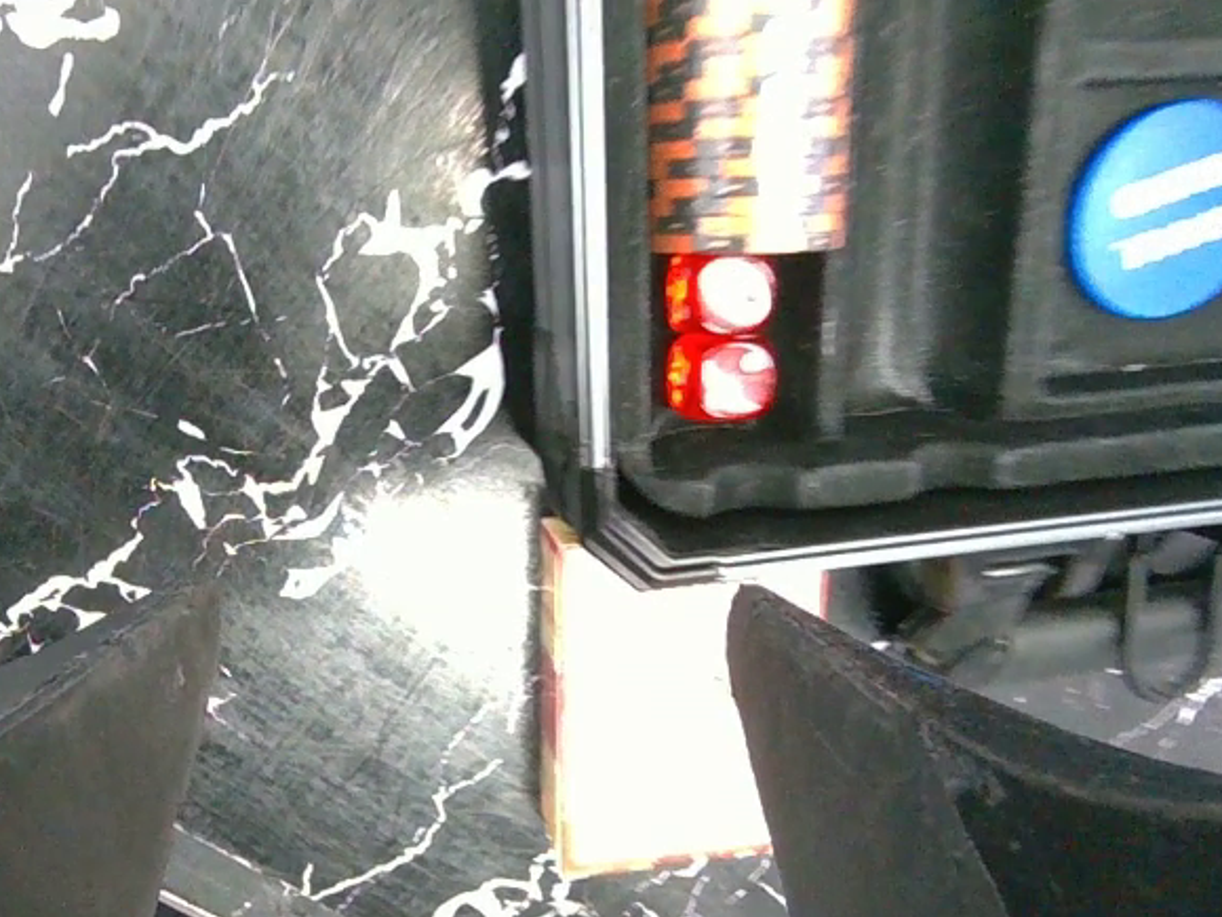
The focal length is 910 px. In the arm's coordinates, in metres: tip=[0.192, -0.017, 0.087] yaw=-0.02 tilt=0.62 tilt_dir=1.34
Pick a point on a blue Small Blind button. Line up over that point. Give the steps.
Blue Small Blind button: at (1172, 207)
Where the gripper would land: (426, 490)
Error right in the image ≈ 0.172 m
Error up in the image ≈ 0.066 m
Image right, in the arm's axes = (cos(yaw), sin(yaw)) = (cos(-0.02), sin(-0.02)) = (1.000, -0.020)
Image up, in the arm's axes = (-sin(yaw), cos(yaw)) = (0.020, 1.000)
Move = error right · image right + error up · image up = 0.172 · (1.000, -0.020) + 0.066 · (0.020, 1.000) = (0.173, 0.063) m
Target = tip + move = (0.192, -0.017) + (0.173, 0.063) = (0.365, 0.046) m
Distance to move = √(0.173² + 0.063²) = 0.184 m
Lined up before moving (within 0.02 m)? 0.184 ≥ 0.02, so no
